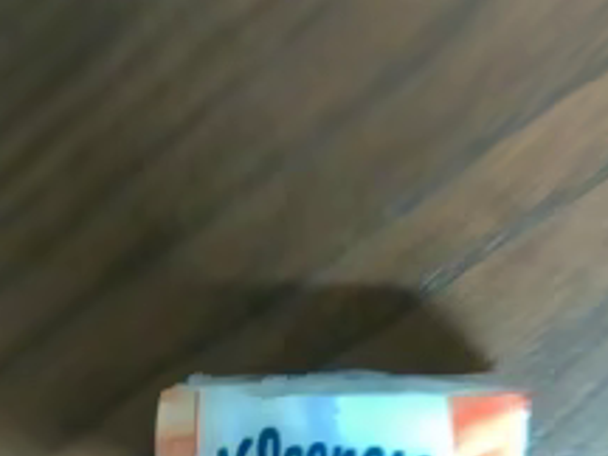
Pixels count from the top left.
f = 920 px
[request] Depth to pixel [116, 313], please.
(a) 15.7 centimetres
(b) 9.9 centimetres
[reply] a
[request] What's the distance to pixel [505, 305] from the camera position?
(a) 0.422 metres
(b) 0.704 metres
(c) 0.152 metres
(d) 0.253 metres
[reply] c
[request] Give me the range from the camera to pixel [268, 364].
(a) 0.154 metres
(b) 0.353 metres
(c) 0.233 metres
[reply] a
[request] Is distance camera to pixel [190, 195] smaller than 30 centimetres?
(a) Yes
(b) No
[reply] a
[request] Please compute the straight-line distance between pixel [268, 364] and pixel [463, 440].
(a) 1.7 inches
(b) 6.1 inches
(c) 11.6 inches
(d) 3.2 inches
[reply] a
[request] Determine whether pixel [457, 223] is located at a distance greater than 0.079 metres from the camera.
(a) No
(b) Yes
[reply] b
